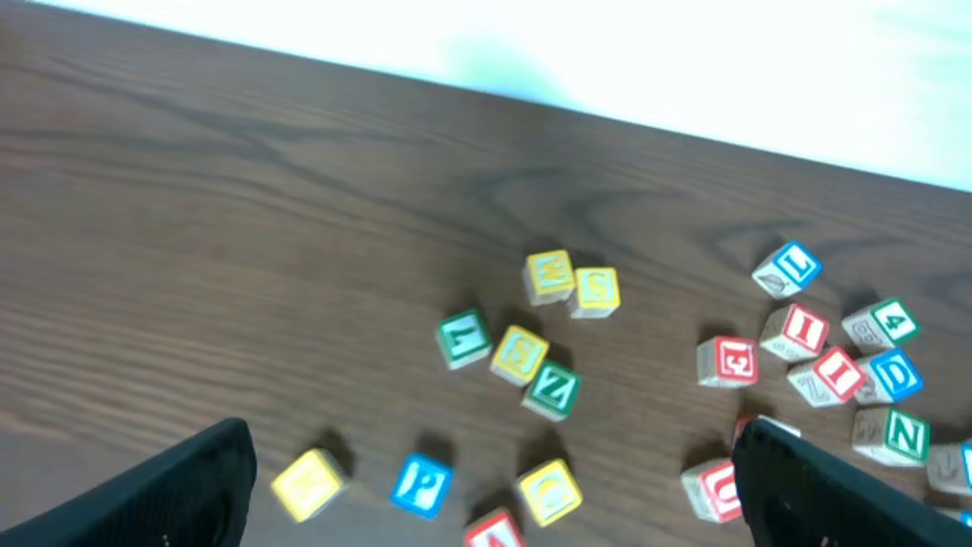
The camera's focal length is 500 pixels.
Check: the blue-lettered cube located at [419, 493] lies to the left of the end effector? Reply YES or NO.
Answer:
YES
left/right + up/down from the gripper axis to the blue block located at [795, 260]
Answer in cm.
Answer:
right by 23.5 centimetres and down by 8.5 centimetres
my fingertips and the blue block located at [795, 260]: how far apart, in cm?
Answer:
37.0 centimetres
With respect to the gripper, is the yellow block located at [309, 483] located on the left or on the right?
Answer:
left
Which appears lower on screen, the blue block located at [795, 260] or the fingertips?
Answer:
the fingertips
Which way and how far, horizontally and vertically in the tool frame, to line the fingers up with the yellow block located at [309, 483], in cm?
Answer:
left by 11.0 centimetres and down by 17.6 centimetres
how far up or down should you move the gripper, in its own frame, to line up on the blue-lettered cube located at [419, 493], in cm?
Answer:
down by 18.2 centimetres
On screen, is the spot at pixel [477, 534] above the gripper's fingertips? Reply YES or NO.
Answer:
NO
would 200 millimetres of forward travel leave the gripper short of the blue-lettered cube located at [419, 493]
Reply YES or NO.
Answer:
NO
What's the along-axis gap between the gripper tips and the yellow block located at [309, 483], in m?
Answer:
0.142 metres
